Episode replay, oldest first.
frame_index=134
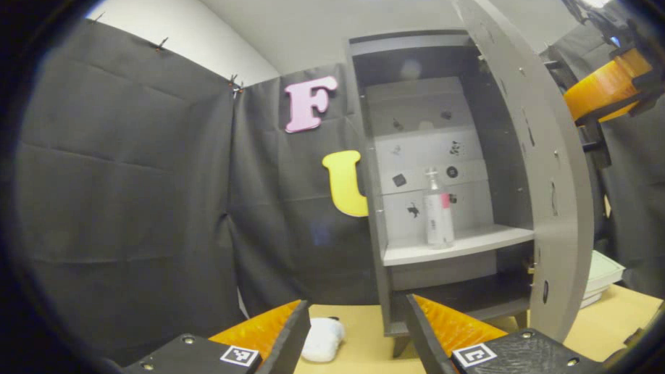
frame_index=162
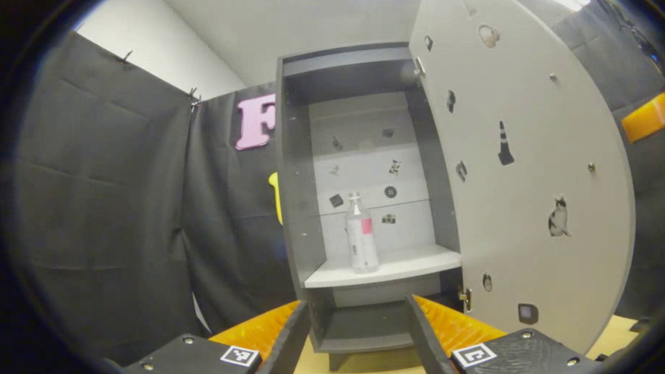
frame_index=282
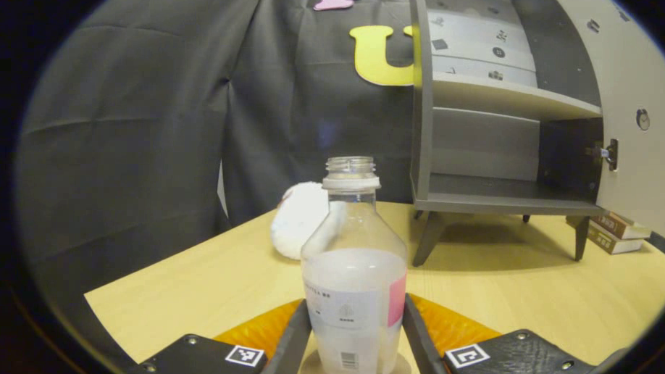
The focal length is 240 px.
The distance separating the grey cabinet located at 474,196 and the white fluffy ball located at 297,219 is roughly 0.29 m.
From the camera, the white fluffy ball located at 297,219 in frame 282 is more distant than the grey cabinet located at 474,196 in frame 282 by 0.07 m.
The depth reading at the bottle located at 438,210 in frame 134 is 0.47 m.
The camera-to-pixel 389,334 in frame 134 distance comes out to 0.41 m.
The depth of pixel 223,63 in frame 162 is 2.35 m.
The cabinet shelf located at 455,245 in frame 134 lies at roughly 0.46 m from the camera.
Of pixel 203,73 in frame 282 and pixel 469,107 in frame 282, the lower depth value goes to pixel 469,107 in frame 282.
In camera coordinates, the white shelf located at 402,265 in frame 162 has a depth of 0.50 m.
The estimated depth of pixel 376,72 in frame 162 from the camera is 0.62 m.
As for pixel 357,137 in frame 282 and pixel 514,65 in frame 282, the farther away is pixel 357,137 in frame 282.
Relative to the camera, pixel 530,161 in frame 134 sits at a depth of 0.34 m.
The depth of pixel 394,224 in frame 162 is 0.72 m.
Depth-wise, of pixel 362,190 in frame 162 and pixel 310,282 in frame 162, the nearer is pixel 310,282 in frame 162.
